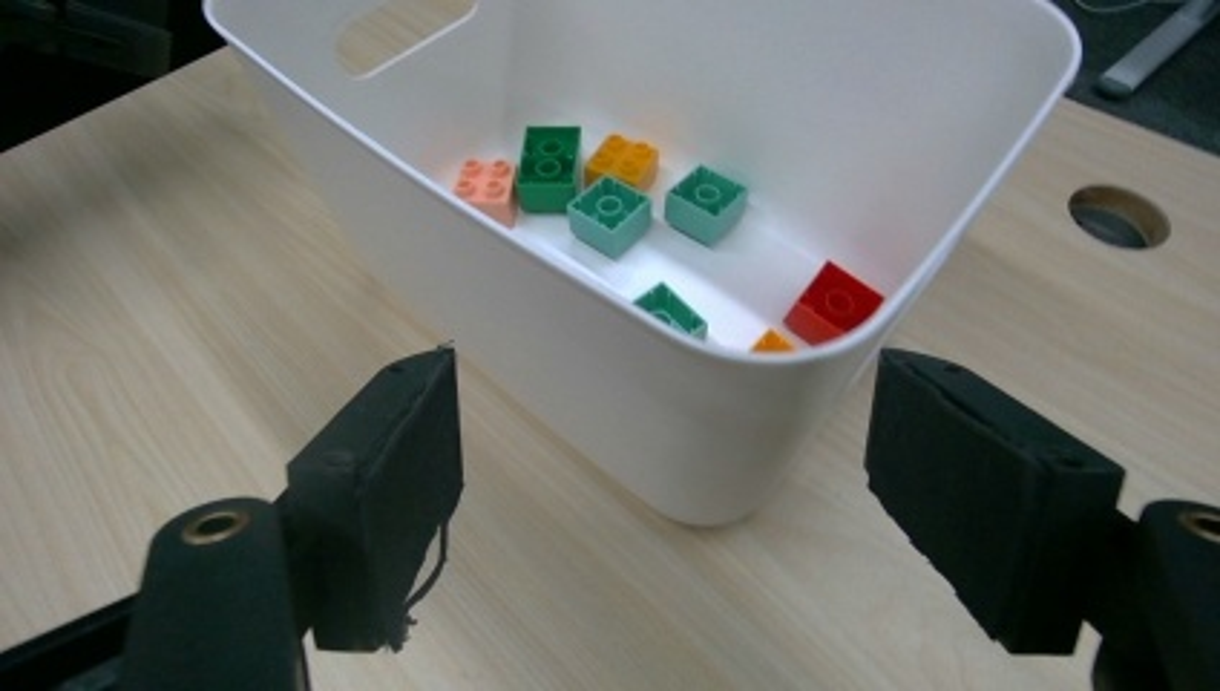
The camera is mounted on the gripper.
Tell me the width of the dark green brick near (551, 162) in the real world. Answer in a sentence.
The physical width of the dark green brick near (551, 162) comes out to 3.2 cm.

So how far away from us is the dark green brick near (551, 162) in this picture? Answer in a sentence.
Seen from the camera, the dark green brick near (551, 162) lies at a depth of 34.1 cm.

Say the depth of the red brick near (832, 303). Answer in a sentence.
The camera depth at the red brick near (832, 303) is 29.0 cm.

